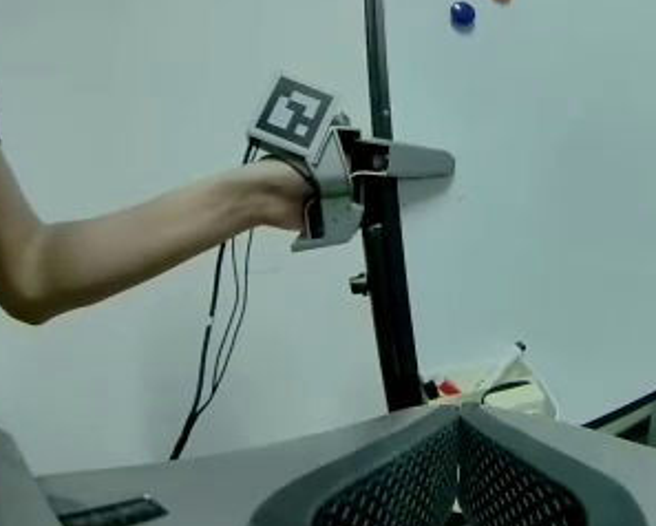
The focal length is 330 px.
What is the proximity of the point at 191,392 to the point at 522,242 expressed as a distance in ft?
3.23

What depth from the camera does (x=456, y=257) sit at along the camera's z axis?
12.34 inches

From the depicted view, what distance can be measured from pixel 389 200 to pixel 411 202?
0.02 meters

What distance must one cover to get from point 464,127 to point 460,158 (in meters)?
0.03

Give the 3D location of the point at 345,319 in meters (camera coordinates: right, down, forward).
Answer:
(0.045, 0.157, 0.951)

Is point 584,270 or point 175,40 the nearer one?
point 584,270

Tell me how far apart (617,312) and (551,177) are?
0.645 feet

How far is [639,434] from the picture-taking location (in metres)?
0.86

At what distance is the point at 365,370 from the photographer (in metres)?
0.97

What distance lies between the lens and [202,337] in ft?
3.16

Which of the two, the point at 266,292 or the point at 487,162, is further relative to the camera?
the point at 266,292

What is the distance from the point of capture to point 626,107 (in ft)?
0.88

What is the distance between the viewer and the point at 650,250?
0.943 feet

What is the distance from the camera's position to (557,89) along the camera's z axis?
27.9 centimetres

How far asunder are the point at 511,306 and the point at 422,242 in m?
0.12

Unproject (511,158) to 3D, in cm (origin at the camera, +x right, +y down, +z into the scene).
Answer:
(18.2, -11.0, 29.6)

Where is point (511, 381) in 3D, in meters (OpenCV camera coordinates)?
(0.187, 0.134, 0.313)

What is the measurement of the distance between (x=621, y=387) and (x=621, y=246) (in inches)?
7.75

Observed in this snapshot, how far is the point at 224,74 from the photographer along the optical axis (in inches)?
34.86

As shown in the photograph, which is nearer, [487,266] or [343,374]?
[487,266]

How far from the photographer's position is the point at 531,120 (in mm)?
288
